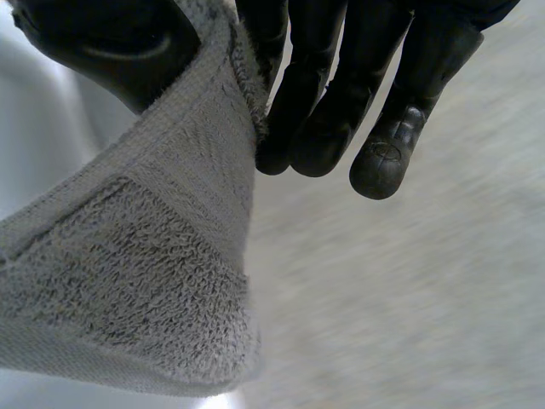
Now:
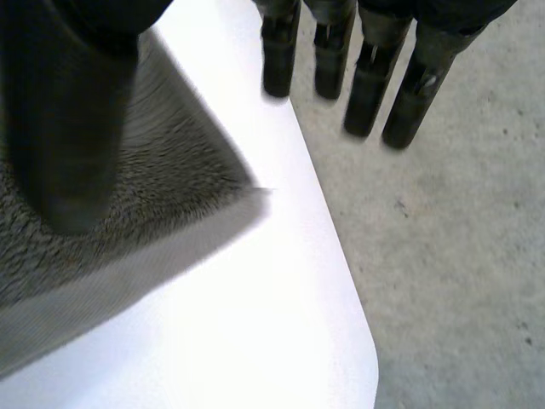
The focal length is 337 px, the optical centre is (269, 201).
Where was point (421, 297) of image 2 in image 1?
out of view
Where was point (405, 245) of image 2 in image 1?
out of view
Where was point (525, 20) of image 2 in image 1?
[353, 246]
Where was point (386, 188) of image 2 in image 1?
[281, 391]
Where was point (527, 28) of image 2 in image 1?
[356, 252]
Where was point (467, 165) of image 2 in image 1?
[342, 363]
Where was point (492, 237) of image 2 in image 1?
out of view
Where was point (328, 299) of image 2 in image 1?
out of view
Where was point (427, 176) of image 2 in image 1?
[313, 376]
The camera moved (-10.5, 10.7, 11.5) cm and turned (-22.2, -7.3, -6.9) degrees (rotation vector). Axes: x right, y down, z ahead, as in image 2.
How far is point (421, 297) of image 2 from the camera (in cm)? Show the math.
In image 1: out of view, so can't triangulate
Depth ≈ 51.0 cm
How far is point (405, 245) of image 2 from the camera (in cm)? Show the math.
In image 1: out of view, so can't triangulate
Depth ≈ 50.8 cm
